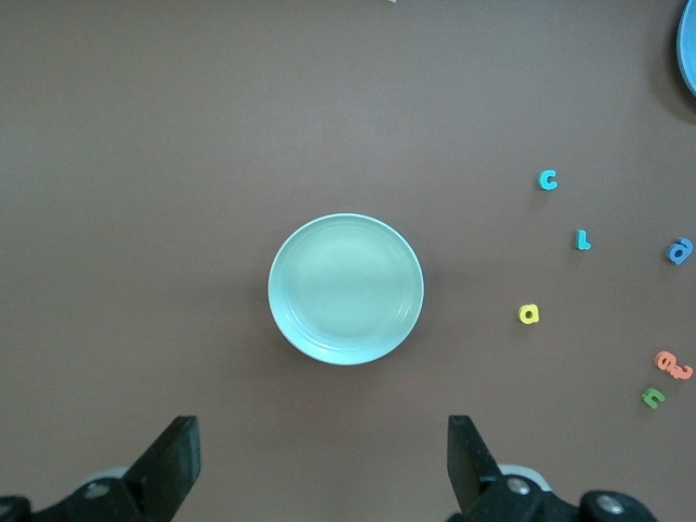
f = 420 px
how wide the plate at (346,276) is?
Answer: 19.6 centimeters
